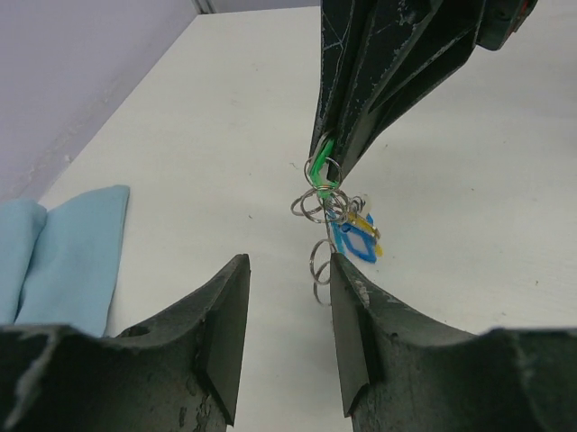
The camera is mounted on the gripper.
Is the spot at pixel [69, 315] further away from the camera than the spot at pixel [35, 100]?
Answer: No.
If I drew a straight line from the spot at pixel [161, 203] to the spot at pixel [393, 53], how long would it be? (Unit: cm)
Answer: 40.7
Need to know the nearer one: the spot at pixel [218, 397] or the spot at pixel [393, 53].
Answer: spot at pixel [218, 397]
